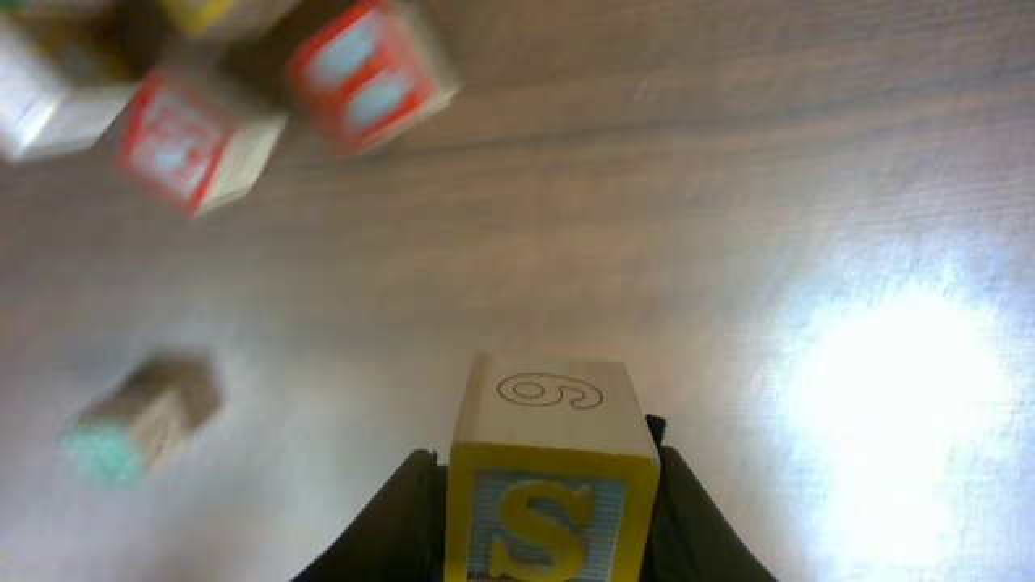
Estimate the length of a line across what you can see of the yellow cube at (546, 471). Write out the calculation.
True size ≈ 2.9 cm
Opposite edges: (450, 468), (659, 475)
Size in the image = sqrt((659 - 450)^2 + (475 - 468)^2) = 209 px
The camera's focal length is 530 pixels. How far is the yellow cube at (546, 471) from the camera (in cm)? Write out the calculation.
Depth = focal length * true size / size in the image = 530 * 2.9 / 209 = 7.4 cm
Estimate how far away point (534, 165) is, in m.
0.175
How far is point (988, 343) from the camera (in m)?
0.177
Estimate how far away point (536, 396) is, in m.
0.083
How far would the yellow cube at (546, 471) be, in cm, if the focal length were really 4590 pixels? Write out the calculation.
Depth = focal length * true size / size in the image = 4590 * 2.9 / 209 = 63.7 cm
